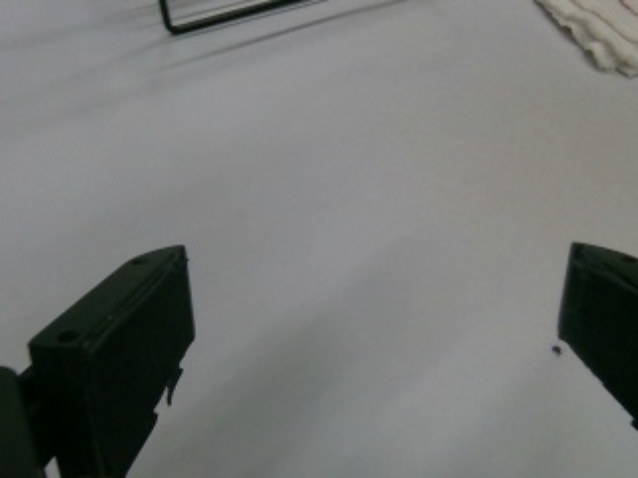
**For the spot at x=405, y=335 and the spot at x=485, y=138, which is farther from the camera?
A: the spot at x=405, y=335 B: the spot at x=485, y=138**
B

**how far away is the spot at x=485, y=138 from the spot at x=66, y=186
A: 100 millimeters B: 197 millimeters**
B

**What's the z-distance of the spot at x=66, y=186 from the camera?
A: 179 millimeters B: 127 millimeters**
A

**What's the range from the camera to the spot at x=114, y=132?
A: 197 millimeters B: 53 millimeters C: 382 millimeters D: 102 millimeters**
A

**How much more distant from the viewpoint is the spot at x=188, y=122 than the spot at x=254, y=307?
A: 23 millimeters B: 49 millimeters**
B

**Camera distance of the spot at x=150, y=457?
A: 61 millimeters B: 127 millimeters**
B

